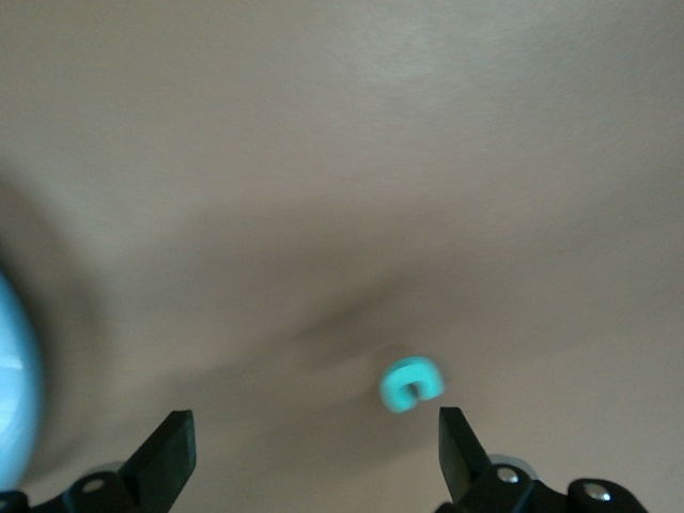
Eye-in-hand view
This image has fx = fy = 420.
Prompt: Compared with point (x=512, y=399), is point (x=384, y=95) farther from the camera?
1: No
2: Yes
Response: 1: No

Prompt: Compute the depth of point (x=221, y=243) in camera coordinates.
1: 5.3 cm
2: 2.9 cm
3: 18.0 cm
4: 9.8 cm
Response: 3: 18.0 cm

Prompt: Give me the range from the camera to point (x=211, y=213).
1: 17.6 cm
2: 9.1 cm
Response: 1: 17.6 cm

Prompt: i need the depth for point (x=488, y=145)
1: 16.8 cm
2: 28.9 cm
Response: 1: 16.8 cm

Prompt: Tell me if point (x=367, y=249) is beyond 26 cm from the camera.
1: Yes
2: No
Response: 2: No

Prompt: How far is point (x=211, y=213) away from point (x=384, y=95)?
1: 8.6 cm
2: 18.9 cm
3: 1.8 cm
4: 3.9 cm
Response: 1: 8.6 cm

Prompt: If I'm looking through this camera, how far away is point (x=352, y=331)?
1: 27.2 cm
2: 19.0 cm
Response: 2: 19.0 cm

